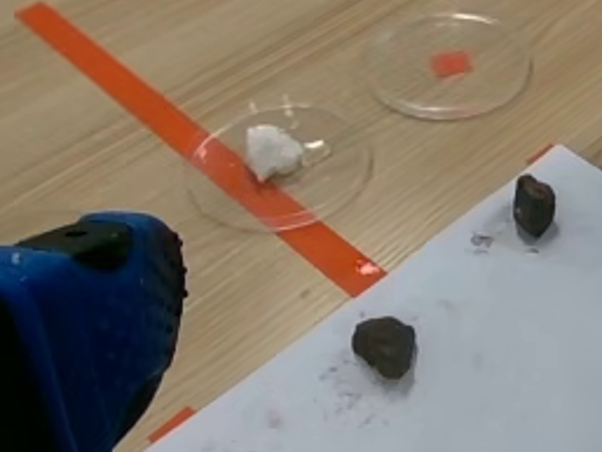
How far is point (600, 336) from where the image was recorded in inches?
14.52

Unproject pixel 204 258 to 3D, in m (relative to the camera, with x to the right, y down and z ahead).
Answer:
(-0.042, 0.015, 0.436)

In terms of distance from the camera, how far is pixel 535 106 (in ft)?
1.567

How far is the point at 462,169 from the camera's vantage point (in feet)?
1.484

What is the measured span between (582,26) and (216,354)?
28.8cm

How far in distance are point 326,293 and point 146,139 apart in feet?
0.490

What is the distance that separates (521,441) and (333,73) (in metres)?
0.253

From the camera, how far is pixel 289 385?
0.379 m

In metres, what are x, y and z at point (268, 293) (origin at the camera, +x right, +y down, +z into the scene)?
(-0.013, 0.030, 0.415)

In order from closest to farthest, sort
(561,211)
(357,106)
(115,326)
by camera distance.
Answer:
(115,326)
(561,211)
(357,106)

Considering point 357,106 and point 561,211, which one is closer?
point 561,211

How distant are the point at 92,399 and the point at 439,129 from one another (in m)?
0.390

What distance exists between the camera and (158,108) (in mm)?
519

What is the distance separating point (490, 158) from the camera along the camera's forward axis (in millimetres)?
455

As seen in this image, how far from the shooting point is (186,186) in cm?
47.3

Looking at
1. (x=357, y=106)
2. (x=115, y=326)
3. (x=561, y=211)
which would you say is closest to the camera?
(x=115, y=326)

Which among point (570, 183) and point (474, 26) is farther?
point (474, 26)

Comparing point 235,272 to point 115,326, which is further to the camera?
point 235,272

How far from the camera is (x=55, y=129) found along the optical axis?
51.9cm

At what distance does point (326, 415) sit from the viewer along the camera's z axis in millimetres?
366

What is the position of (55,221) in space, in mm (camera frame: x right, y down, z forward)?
(-115, -2, 469)

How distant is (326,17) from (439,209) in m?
0.178

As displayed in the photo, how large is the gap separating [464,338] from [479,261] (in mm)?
43
